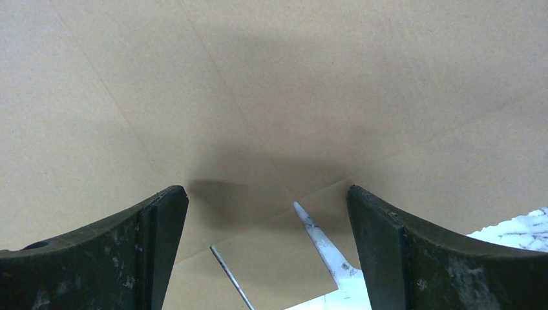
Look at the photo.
[request] Less than 10 cm from the camera: is that where the slit located at 229,274 is? Answer in JSON.
[reply] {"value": false}
[request] For this image, is the camera closer to the spot at pixel 52,210 or not, when compared with the spot at pixel 366,72? Answer in JSON.
[reply] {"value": false}
[request] How much distance lies between the spot at pixel 293,196 and the notch located at 316,236, point to point? Report lengths in cm. Answer in JSON.
[reply] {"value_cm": 2.8}
[request] Estimate the distance between the camera and the spot at pixel 529,19. Report lengths in cm. Answer in JSON.
[reply] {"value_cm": 12.3}
[request] What distance is the notch located at 316,236 from the camera at? Report lengths in cm. Answer in JSON.
[reply] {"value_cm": 16.1}
[request] How much more depth does the spot at pixel 15,137 have than the spot at pixel 530,54? Report lengths in cm. Answer in JSON.
[reply] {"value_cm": 3.6}
